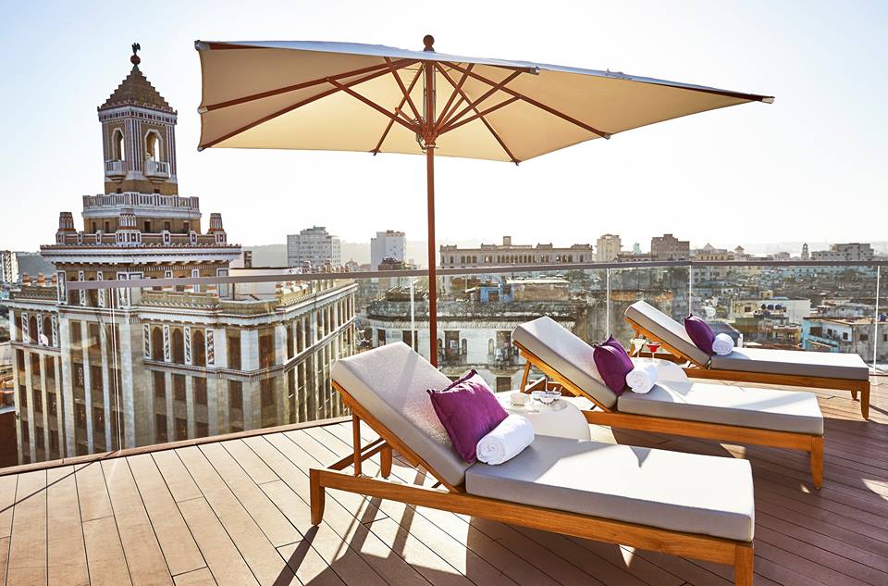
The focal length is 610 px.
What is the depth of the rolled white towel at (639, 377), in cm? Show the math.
Endpoints: (641, 361), (641, 394)
Real size ~ 19.2 cm
Size in the image = 394 - 361 = 33 px
Distance = focal length * real size / size in the image = 610 * 19.2 / 33 = 354.9 cm
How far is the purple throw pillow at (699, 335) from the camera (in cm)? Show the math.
Endpoints: (684, 319), (714, 352)
Real size ~ 34.0 cm
Size in the image = sqrt((714 - 684)**2 + (352 - 319)**2) = 45 px
Distance = focal length * real size / size in the image = 610 * 34.0 / 45 = 460.9 cm
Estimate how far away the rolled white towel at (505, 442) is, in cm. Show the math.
Endpoints: (479, 461), (528, 419)
Real size ~ 27.0 cm
Size in the image = sqrt((528 - 479)**2 + (461 - 419)**2) = 65 px
Distance = focal length * real size / size in the image = 610 * 27.0 / 65 = 253.4 cm
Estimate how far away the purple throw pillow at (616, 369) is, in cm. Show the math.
Endpoints: (594, 344), (621, 394)
Real size ~ 33.7 cm
Size in the image = sqrt((621 - 594)**2 + (394 - 344)**2) = 57 px
Distance = focal length * real size / size in the image = 610 * 33.7 / 57 = 360.6 cm
